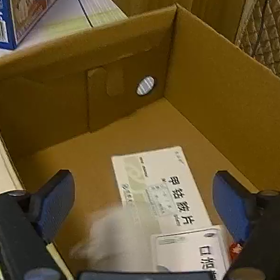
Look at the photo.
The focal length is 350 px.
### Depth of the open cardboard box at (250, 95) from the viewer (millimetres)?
The camera is 310 mm from the open cardboard box at (250, 95).

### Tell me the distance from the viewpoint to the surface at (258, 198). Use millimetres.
I'd estimate 104 mm.

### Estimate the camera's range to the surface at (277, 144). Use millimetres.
The surface at (277, 144) sits about 307 mm away.

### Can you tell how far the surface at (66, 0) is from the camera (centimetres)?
I'd say 58.4 cm.

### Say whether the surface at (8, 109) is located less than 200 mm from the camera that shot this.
Nope.

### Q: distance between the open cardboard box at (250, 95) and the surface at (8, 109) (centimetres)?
Roughly 22.1 cm.

